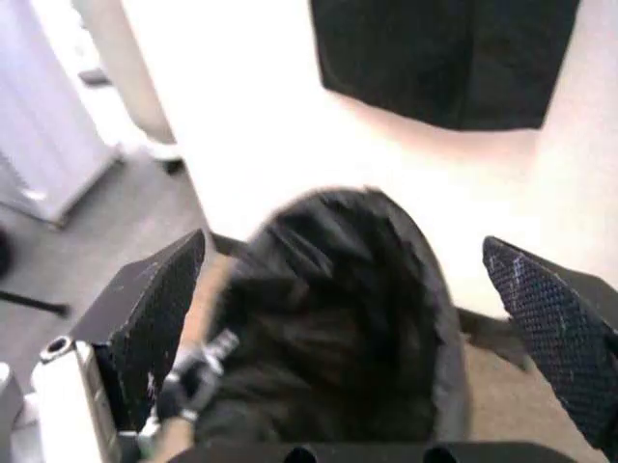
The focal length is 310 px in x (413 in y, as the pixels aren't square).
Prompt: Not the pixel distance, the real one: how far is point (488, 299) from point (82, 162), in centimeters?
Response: 137.1 centimeters

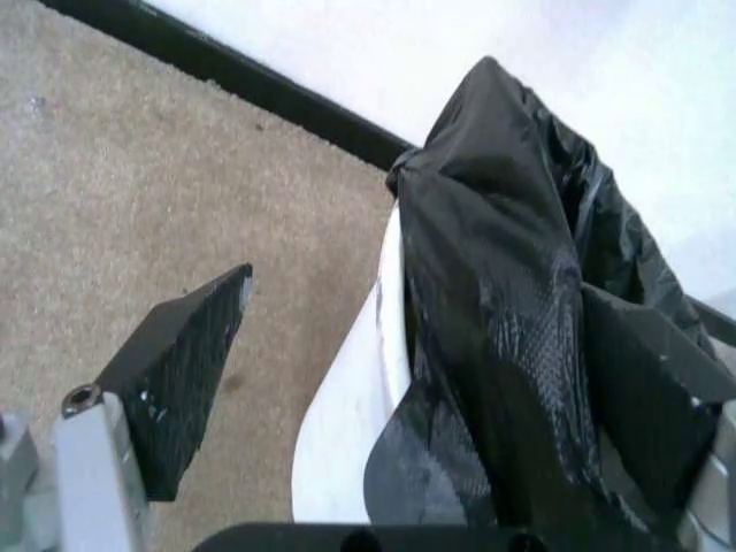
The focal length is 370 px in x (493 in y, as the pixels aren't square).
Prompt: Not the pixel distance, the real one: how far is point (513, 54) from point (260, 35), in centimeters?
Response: 32.6 centimeters

